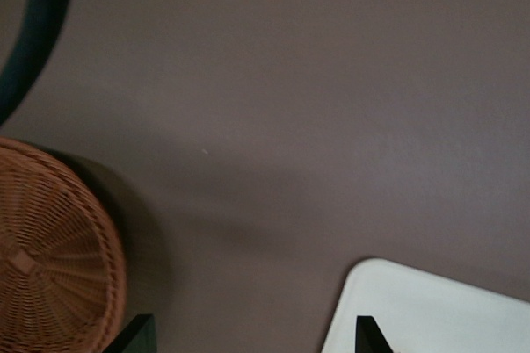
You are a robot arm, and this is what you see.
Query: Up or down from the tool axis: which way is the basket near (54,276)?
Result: down
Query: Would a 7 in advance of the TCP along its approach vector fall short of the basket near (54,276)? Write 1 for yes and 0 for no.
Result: 1
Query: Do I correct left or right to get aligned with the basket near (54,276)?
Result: left
